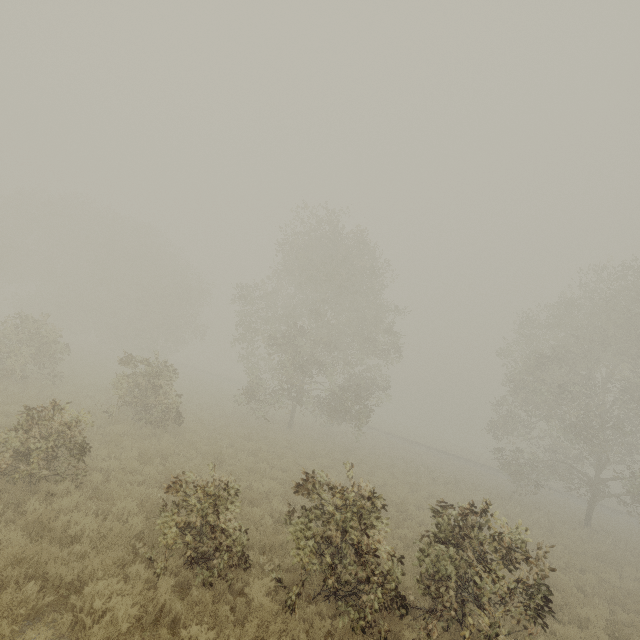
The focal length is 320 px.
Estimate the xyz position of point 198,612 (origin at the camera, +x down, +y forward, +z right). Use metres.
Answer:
(5.03, 5.50, -2.09)

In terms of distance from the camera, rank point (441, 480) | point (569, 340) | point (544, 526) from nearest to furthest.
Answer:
point (544, 526), point (441, 480), point (569, 340)

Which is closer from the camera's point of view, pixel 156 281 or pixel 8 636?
pixel 8 636

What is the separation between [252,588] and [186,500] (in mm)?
2181

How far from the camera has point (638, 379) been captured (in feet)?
64.5

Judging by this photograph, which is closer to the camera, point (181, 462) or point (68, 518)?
point (68, 518)

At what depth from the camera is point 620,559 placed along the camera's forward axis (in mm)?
17547

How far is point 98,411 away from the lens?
602 inches

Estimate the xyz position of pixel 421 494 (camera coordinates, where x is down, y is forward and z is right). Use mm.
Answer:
(9705, 17797, 5645)

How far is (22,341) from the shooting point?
1567 centimetres

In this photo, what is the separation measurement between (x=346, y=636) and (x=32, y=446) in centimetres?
802

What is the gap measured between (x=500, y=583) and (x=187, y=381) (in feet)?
109

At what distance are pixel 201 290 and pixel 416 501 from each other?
106 feet

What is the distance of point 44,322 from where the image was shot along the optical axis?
56.2ft

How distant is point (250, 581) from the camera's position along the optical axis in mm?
6656

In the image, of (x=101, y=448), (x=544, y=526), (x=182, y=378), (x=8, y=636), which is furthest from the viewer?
(x=182, y=378)

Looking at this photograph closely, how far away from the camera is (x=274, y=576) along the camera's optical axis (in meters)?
7.02

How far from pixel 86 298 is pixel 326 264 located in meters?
29.2

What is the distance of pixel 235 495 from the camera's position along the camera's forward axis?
7008 mm

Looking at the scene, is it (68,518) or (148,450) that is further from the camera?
(148,450)
